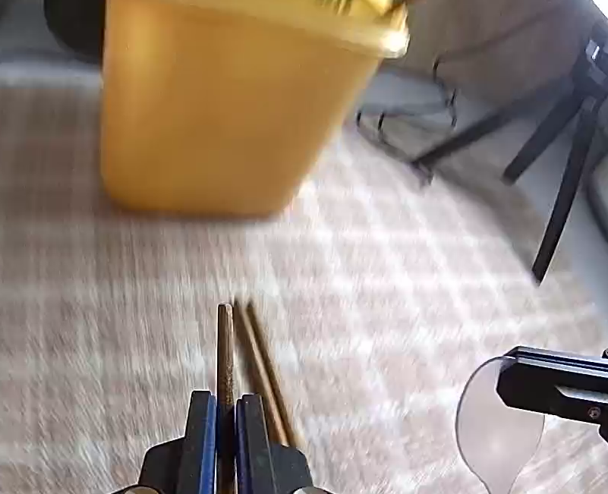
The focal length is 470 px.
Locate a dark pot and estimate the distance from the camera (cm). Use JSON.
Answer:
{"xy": [69, 0], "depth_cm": 28.1}

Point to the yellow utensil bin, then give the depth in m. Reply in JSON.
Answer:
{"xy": [220, 97], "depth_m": 0.198}

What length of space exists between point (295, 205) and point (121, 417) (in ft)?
0.584

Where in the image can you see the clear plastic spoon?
[496, 431]

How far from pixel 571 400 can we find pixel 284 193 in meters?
0.191

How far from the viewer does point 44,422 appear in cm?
16.1

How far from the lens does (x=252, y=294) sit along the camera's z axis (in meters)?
0.247

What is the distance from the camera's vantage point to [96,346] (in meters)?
0.193

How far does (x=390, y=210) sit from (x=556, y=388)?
0.220 meters

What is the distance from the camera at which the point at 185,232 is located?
25.6 centimetres

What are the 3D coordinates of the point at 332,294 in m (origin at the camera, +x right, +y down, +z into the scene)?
(0.017, 0.027, 0.270)

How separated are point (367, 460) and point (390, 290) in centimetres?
11.4

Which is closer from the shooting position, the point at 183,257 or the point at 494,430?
the point at 494,430

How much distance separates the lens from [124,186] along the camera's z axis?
0.237m

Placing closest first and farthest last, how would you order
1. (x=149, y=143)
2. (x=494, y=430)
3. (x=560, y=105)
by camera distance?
1. (x=494, y=430)
2. (x=149, y=143)
3. (x=560, y=105)

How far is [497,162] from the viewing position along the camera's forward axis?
50.2cm

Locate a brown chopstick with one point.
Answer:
(225, 356)

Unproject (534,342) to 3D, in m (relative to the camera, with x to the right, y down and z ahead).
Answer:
(0.182, 0.068, 0.327)

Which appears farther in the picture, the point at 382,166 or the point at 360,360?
the point at 382,166

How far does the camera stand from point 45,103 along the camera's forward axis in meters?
0.280

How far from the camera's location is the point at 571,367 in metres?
0.147
